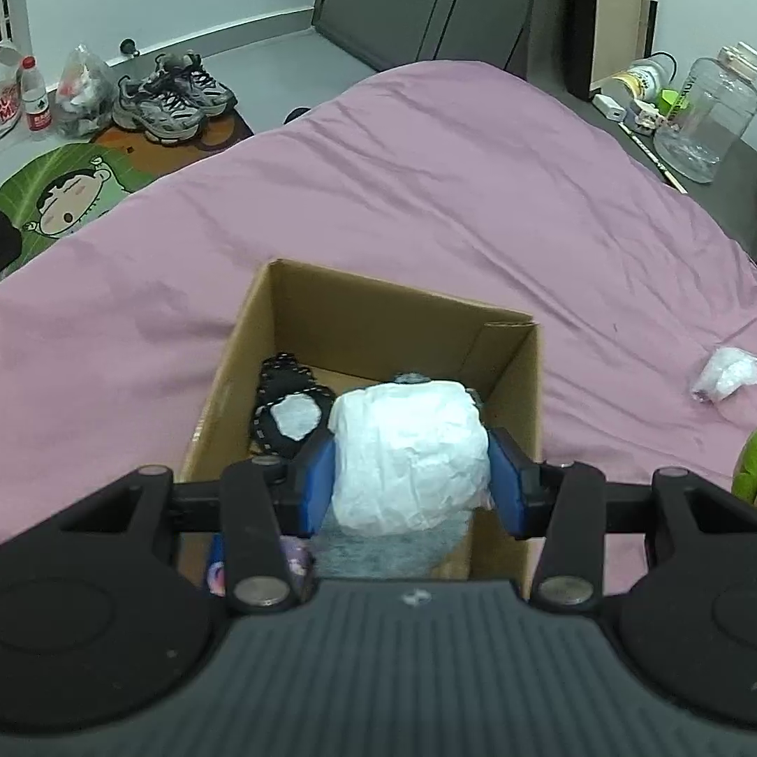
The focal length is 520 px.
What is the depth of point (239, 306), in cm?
35.1
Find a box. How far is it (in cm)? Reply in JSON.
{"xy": [359, 329], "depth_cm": 30.4}
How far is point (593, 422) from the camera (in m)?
0.360
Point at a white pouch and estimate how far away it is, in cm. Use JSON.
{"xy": [413, 461], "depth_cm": 12.9}
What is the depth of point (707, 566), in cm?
5.9
